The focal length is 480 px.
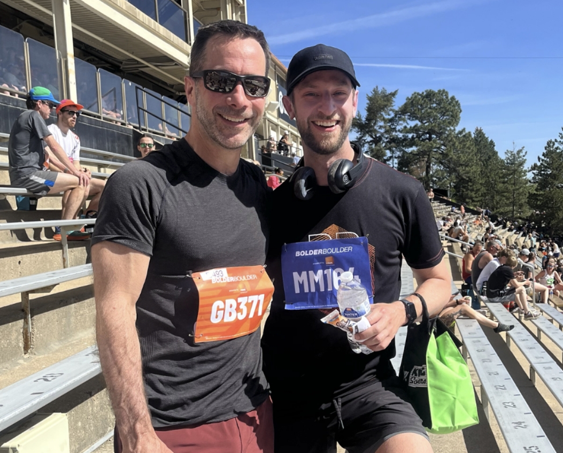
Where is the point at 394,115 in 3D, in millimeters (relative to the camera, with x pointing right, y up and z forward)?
(16326, 15942, 69333)

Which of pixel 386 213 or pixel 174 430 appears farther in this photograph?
pixel 386 213

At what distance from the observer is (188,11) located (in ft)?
51.0

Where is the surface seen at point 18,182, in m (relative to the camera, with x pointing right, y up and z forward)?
(-2.92, 0.49, 5.40)

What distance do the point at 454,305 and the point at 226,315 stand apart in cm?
625

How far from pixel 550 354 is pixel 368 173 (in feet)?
19.6

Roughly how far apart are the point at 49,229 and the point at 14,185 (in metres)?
0.71

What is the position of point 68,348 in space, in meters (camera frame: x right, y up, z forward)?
(-1.55, -0.89, 3.57)

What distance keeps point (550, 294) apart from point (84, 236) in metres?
18.0

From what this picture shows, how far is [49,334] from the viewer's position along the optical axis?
3516 mm

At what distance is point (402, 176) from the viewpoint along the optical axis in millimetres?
2237

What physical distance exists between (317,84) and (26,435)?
2.10 meters

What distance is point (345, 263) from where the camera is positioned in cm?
212

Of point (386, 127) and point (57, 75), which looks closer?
point (57, 75)

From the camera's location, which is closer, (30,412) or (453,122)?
(30,412)

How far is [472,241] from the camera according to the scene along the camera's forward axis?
963 inches

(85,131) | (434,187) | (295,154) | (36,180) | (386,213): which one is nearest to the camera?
(386,213)

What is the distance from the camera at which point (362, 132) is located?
6861 centimetres

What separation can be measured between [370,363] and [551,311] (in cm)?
776

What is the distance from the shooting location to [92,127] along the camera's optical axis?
32.3 ft

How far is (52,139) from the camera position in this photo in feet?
19.8

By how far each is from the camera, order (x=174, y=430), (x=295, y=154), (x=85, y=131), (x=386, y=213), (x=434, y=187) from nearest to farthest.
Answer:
(x=174, y=430) → (x=386, y=213) → (x=85, y=131) → (x=295, y=154) → (x=434, y=187)

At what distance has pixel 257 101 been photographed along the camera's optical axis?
2016 mm
